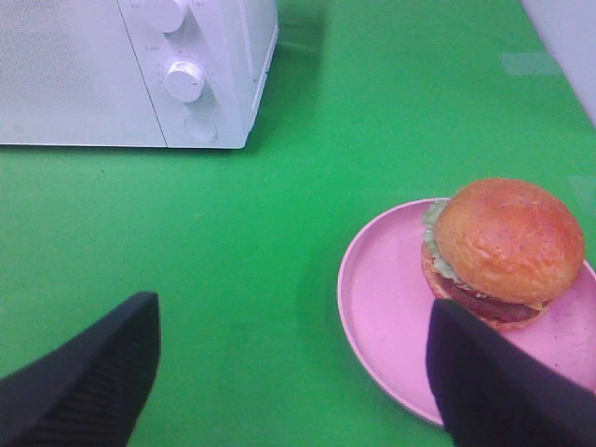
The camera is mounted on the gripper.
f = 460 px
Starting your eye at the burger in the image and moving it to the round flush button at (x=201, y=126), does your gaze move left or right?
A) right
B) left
B

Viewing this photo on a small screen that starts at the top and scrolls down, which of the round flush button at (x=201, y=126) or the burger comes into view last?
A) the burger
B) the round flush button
A

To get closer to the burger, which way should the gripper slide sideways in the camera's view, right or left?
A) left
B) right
B

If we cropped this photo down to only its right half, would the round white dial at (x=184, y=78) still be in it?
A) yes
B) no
B

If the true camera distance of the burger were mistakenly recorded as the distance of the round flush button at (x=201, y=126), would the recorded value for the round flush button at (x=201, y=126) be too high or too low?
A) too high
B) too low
B

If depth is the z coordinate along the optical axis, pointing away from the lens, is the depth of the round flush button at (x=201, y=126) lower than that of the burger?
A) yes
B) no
B

